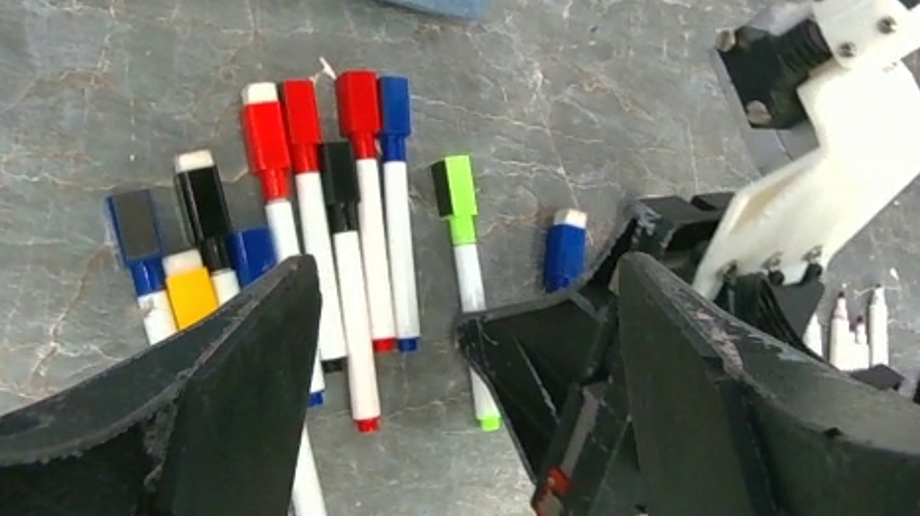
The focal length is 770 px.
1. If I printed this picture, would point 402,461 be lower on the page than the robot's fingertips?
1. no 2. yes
2
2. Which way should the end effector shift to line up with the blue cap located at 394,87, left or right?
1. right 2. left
2
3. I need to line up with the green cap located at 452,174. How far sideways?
Left by 0.7 centimetres.
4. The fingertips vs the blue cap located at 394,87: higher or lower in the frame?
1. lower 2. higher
1
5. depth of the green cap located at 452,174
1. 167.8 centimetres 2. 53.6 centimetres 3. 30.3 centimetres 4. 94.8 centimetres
3
